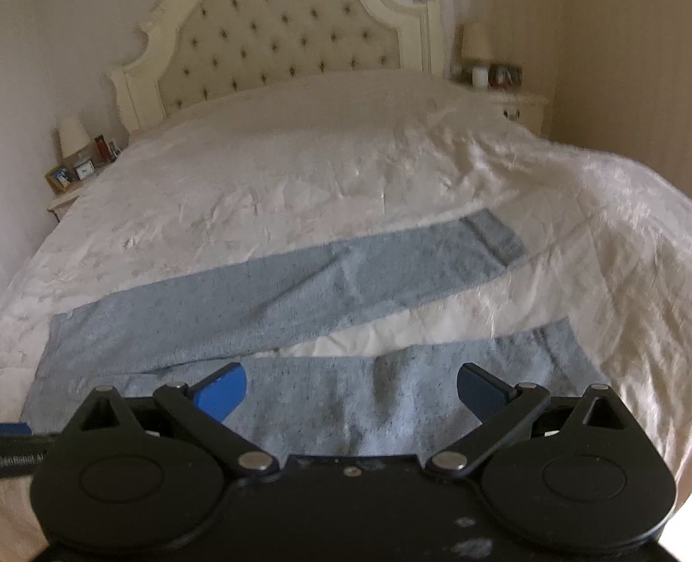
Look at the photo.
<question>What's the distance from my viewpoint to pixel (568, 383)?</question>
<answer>Around 30.8 centimetres.</answer>
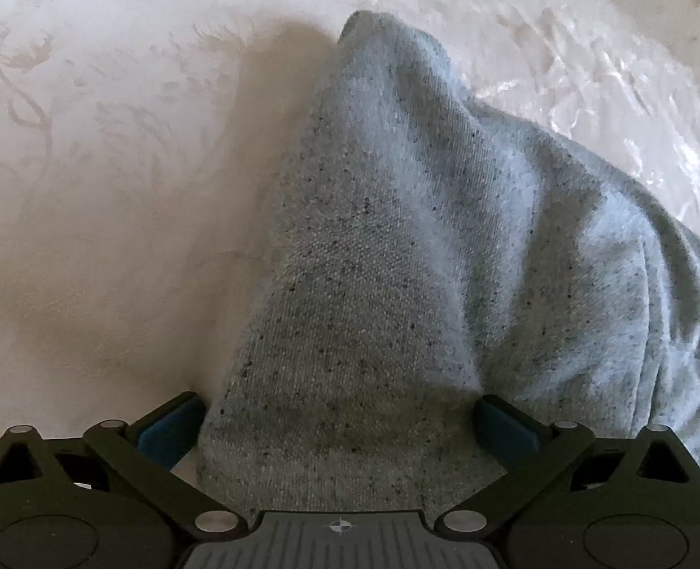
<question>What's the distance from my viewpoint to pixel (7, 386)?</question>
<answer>Around 10.6 centimetres.</answer>
